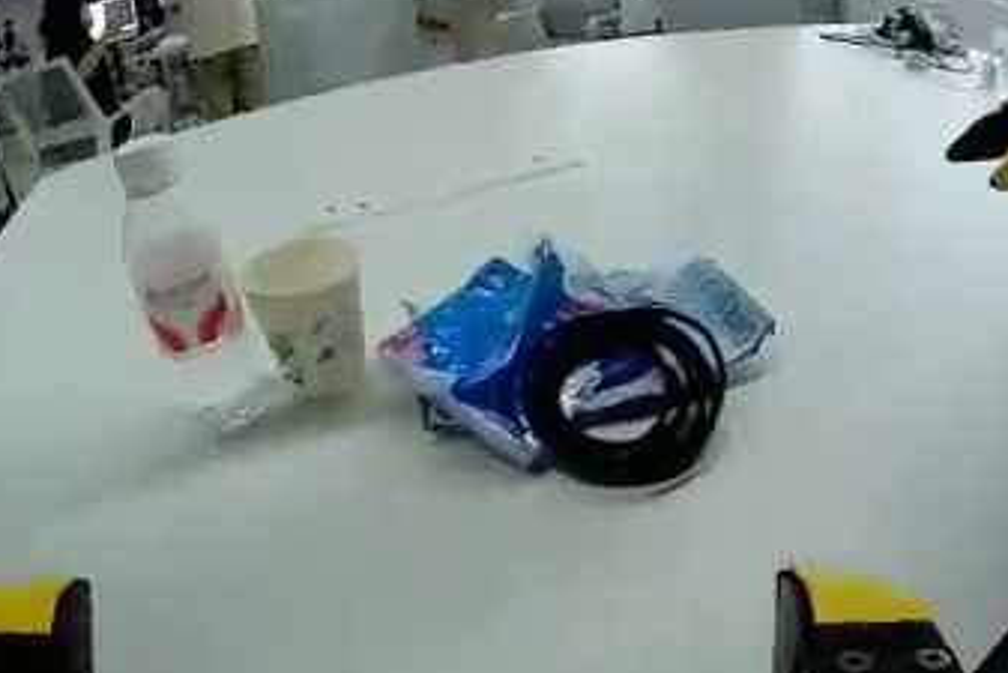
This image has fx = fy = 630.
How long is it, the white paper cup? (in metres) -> 0.094 m
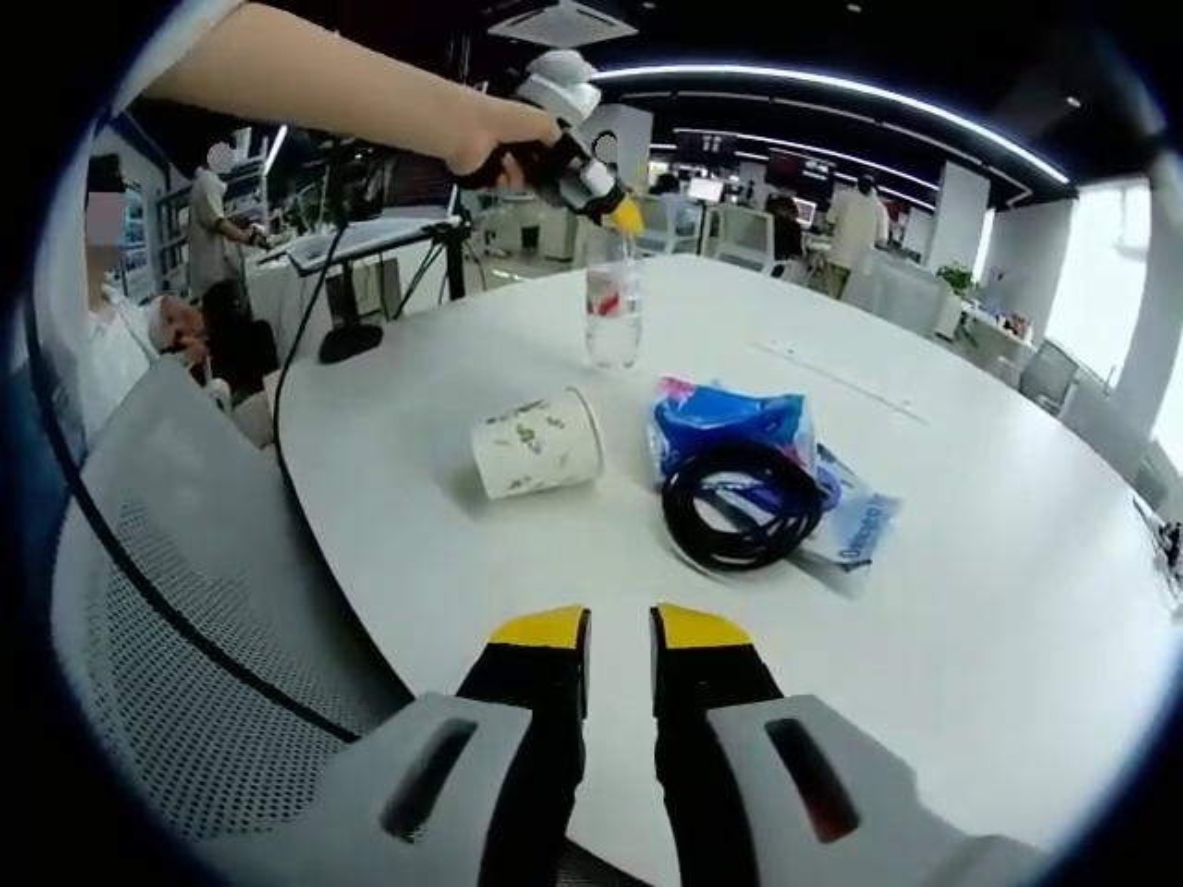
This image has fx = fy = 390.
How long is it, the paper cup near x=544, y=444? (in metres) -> 0.082 m
